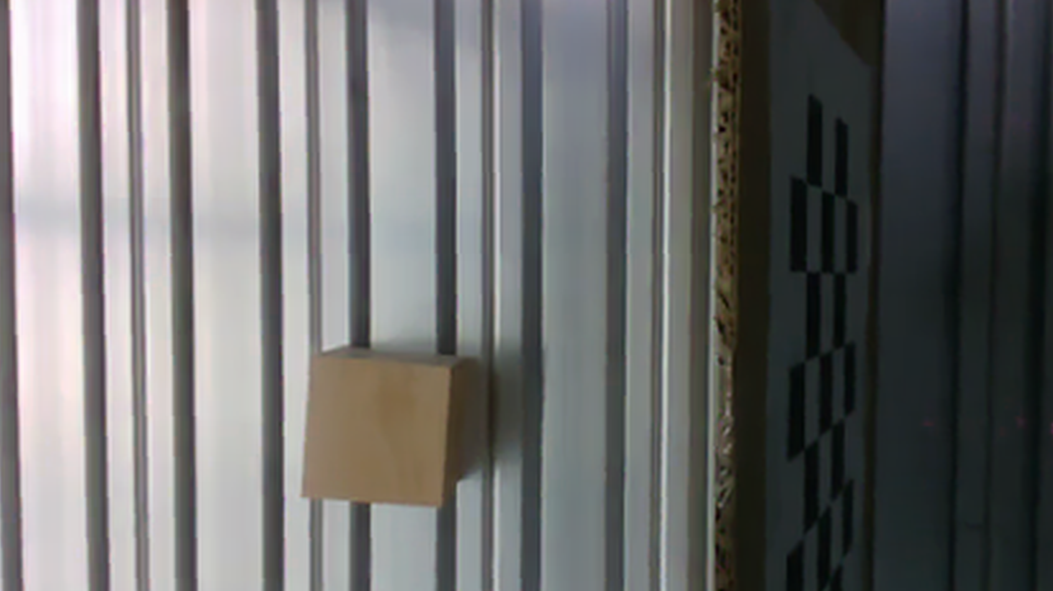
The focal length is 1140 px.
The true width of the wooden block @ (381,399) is six centimetres.
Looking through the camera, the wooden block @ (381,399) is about forty-eight centimetres away.
